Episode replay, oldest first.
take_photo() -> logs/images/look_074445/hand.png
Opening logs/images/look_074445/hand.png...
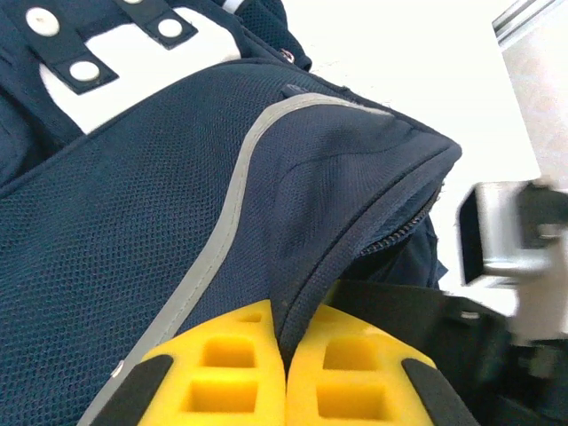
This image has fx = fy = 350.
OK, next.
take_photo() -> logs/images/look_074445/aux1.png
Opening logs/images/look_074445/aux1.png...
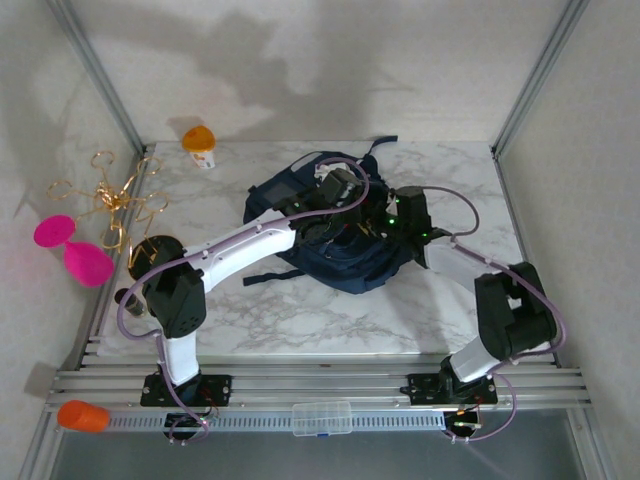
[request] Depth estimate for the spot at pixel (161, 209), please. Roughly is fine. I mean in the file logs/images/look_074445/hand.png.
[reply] 15 centimeters
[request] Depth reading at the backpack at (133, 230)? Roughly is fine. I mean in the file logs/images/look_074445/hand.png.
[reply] 14 centimeters
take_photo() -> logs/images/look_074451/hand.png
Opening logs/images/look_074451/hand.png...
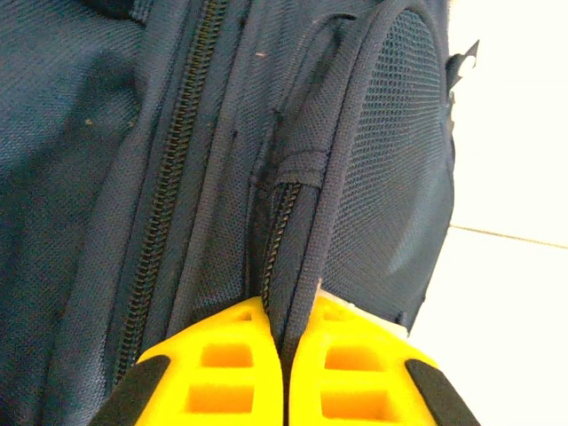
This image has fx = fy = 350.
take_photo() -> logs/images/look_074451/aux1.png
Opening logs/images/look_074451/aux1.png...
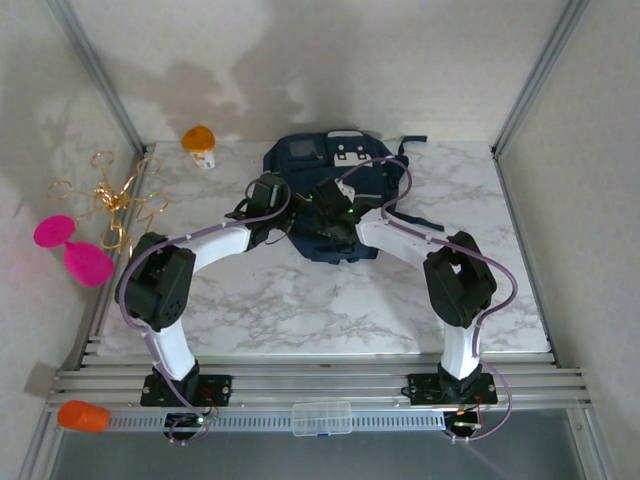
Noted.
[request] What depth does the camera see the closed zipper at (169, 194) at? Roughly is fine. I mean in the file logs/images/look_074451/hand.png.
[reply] 9 centimeters
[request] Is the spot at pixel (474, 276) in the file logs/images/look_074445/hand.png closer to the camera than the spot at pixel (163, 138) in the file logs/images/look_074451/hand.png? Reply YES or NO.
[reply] NO
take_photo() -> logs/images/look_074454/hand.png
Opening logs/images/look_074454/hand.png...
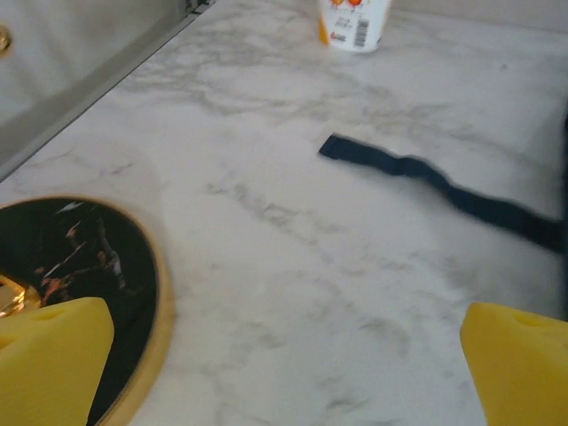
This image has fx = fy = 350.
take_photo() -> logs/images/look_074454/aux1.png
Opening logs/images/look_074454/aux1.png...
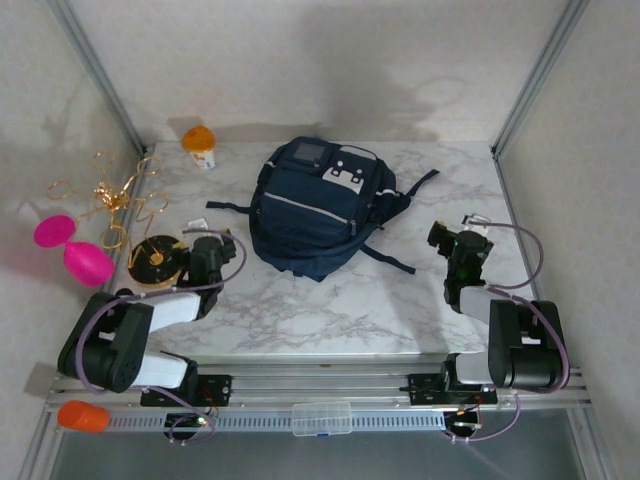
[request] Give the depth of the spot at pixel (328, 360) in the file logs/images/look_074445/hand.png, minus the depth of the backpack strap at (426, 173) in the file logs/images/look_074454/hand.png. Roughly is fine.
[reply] -17 centimeters
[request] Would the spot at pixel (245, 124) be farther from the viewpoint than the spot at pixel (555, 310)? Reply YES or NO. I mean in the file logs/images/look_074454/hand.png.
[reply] YES
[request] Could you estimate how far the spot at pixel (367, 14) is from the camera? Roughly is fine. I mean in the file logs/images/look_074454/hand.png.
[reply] 31 centimeters
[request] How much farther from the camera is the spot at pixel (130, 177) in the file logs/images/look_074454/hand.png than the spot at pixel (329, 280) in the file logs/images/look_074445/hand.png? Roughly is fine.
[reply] 17 centimeters
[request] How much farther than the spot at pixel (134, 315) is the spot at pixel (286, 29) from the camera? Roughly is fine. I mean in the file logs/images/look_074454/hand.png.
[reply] 22 centimeters
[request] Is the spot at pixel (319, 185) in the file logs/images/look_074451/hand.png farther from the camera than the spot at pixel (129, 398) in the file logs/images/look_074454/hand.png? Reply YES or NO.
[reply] NO
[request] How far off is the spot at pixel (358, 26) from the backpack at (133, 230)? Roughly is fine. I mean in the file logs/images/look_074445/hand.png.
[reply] 41 centimeters
